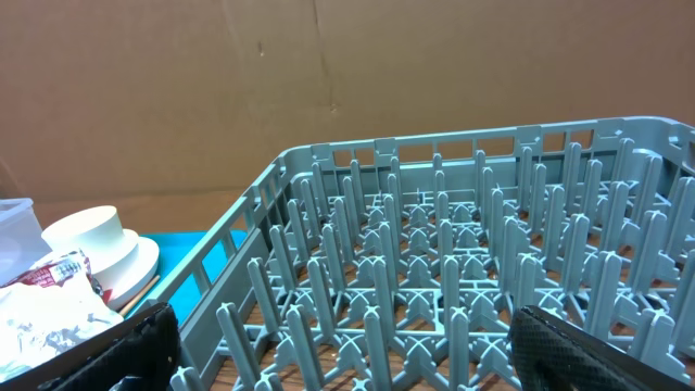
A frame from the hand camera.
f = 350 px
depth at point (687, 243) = 32.4 cm
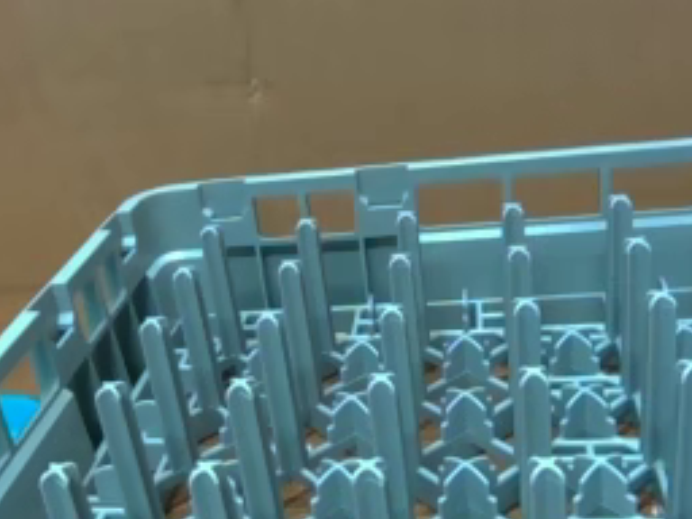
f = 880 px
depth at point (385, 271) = 51.6 cm
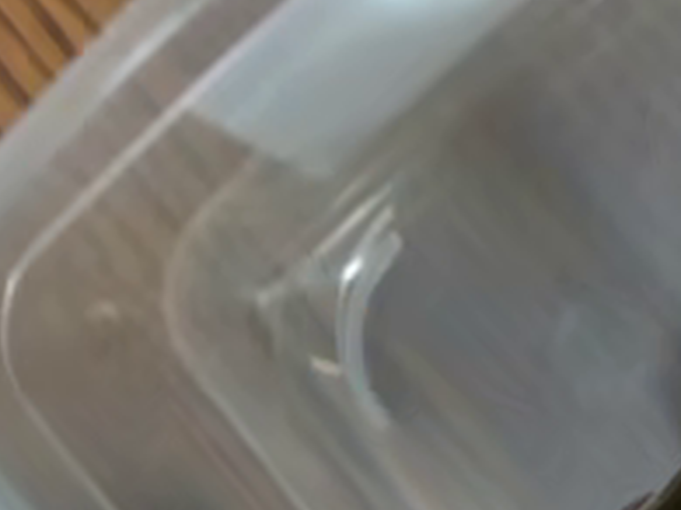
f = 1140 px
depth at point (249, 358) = 23.6 cm
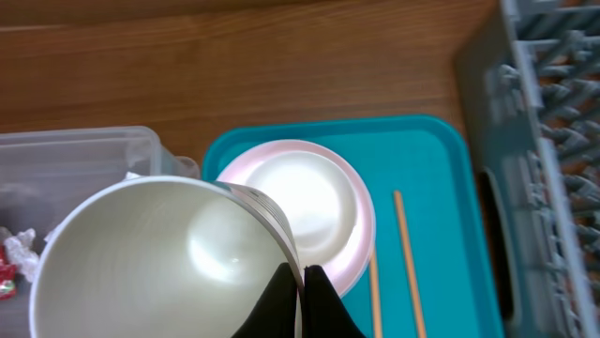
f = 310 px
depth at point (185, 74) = 41.3 cm
